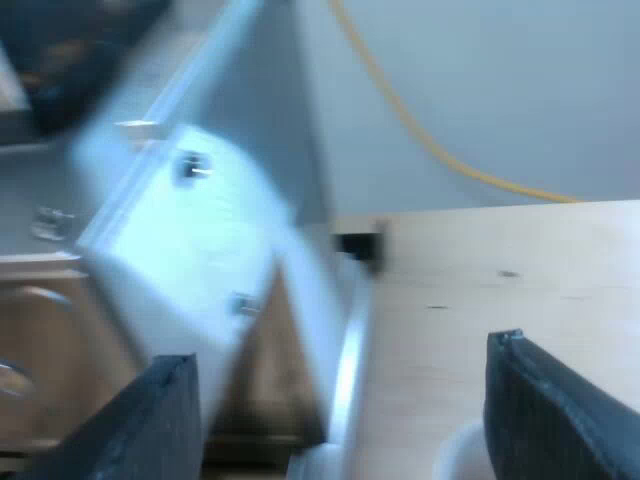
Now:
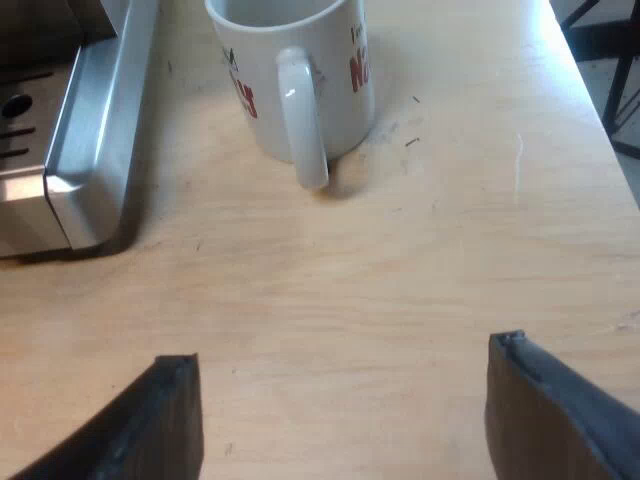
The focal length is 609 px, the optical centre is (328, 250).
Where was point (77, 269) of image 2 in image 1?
out of view
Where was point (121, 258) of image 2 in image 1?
out of view
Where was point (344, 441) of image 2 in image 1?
out of view
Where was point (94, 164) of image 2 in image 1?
out of view
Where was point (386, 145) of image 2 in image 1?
out of view
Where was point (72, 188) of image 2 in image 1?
out of view
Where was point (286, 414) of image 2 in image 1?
out of view
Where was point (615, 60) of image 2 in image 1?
out of view
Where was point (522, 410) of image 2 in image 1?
on the gripper
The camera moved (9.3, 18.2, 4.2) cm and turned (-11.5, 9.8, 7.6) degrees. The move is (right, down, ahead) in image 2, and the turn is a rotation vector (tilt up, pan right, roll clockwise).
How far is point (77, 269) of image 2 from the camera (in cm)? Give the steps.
Same point in image 1: out of view, so can't triangulate
Estimated depth: about 35.0 cm
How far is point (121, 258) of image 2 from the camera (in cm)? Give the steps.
Same point in image 1: out of view, so can't triangulate
Estimated depth: about 34.9 cm
